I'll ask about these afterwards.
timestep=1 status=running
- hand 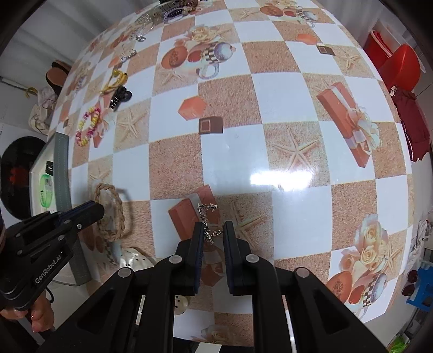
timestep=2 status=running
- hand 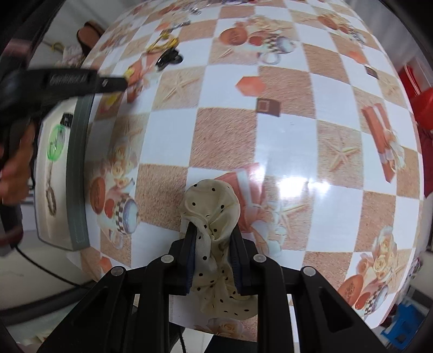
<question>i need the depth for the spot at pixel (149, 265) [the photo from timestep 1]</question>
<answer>6.2in.</answer>
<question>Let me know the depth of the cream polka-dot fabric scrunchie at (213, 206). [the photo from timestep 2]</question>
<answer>About 5.0in.</answer>
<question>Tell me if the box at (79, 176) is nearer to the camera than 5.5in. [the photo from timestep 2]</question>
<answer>No</answer>
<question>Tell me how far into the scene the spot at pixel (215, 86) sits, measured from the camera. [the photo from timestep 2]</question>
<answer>The depth is 6.5in.</answer>
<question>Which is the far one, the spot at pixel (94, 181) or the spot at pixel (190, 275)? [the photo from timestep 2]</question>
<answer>It's the spot at pixel (94, 181).</answer>
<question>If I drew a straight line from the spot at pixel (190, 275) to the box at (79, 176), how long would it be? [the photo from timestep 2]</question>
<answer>I'd say 9.3in.</answer>
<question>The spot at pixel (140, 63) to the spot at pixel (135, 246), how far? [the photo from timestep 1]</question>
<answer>Estimated: 10.8in.</answer>
